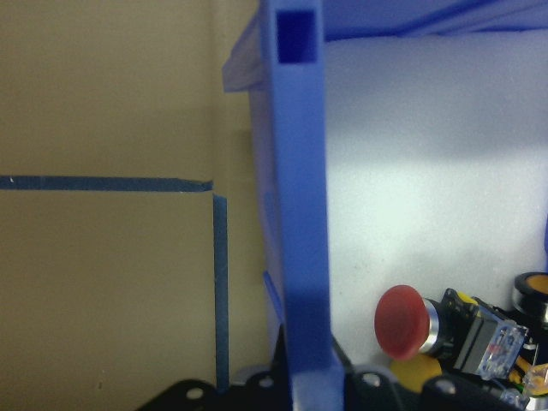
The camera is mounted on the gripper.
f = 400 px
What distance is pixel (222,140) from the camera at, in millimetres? 280 mm
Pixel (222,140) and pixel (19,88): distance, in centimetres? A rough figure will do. 14 cm
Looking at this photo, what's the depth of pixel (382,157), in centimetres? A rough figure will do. 27 cm
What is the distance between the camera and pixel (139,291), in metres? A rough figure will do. 0.30 m
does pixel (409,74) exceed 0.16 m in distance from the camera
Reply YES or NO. YES
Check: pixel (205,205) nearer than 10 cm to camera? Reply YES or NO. NO
